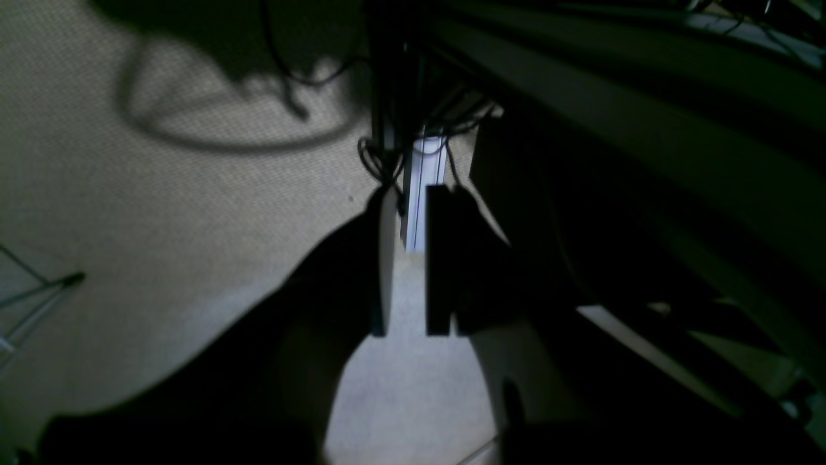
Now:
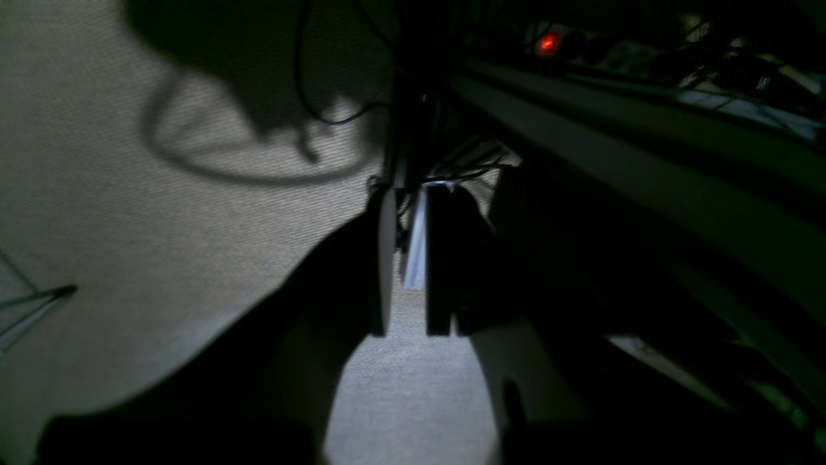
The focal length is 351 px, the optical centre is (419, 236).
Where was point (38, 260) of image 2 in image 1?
[42, 252]
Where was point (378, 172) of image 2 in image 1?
[367, 132]
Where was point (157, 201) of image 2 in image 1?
[146, 182]
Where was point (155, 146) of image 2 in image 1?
[134, 125]
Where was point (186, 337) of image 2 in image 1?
[198, 314]
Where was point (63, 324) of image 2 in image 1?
[79, 311]
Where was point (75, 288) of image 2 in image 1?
[82, 275]
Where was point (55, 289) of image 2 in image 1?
[64, 278]
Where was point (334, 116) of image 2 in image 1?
[314, 76]
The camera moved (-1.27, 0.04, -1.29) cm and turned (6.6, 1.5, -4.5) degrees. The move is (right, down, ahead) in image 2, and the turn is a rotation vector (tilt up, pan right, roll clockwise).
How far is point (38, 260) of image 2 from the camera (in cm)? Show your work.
In image 1: (42, 252)
Lens distortion: too large to triangulate
Depth: about 45.8 cm
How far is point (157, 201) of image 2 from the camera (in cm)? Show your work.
In image 1: (146, 182)
Lens distortion: small
With the camera's turn undone = (146, 182) rotated by (-6.6, -1.5, 4.5) degrees = (139, 200)
Shift in x = 139 - 157 = -18 px
Pixels from centre = 139 - 419 = -280 px
Depth = (focal length * move right - pixels from centre * move ahead) / shift = (351 * (-1.27) - (-280) * (-1.29)) / (-18) = (-445.77 - 361.2) / (-18) = -806.97 / (-18) = 44.8 cm
